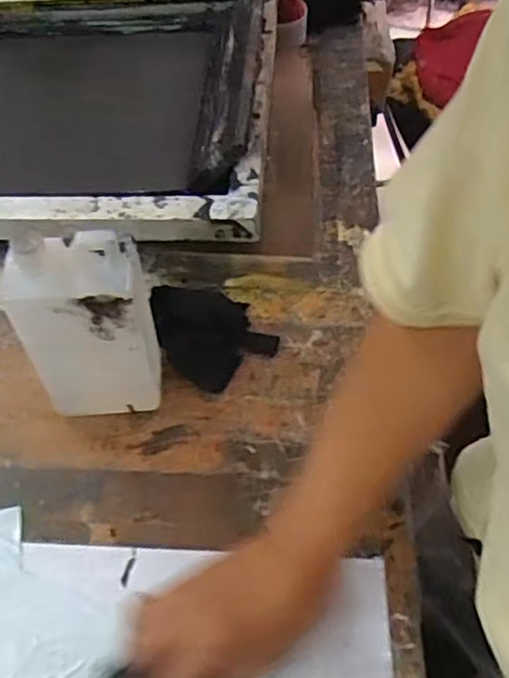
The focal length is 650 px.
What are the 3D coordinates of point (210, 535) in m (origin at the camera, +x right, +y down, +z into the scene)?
(-0.036, 0.157, 0.578)

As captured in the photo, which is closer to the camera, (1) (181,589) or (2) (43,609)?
(1) (181,589)

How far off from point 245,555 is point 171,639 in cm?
6.8

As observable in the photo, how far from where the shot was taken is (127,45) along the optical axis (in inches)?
36.00

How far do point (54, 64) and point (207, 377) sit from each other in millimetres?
538

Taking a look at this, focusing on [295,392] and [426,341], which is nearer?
[426,341]

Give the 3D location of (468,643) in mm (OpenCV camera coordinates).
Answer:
(231, 319, 770)

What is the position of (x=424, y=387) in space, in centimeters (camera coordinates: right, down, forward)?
(11.2, 2.9, 43.9)

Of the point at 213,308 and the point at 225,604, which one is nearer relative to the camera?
the point at 225,604

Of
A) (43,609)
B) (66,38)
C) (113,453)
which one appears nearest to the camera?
(43,609)

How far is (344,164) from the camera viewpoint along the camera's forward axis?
0.805 meters

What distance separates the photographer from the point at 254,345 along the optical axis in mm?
671

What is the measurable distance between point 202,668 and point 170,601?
0.044 m

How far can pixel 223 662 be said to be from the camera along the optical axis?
0.470 m

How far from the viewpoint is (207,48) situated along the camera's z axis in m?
0.902

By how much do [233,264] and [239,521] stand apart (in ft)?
0.891

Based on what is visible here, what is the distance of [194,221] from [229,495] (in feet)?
0.864

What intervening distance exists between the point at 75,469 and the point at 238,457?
0.144 meters

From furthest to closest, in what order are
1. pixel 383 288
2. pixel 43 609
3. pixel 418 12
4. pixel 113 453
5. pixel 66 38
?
pixel 418 12, pixel 66 38, pixel 113 453, pixel 43 609, pixel 383 288

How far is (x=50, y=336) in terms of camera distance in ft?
1.677

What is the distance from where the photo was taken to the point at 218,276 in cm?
71.2

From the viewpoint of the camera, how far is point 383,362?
0.450m

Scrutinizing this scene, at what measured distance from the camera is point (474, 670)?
757 mm
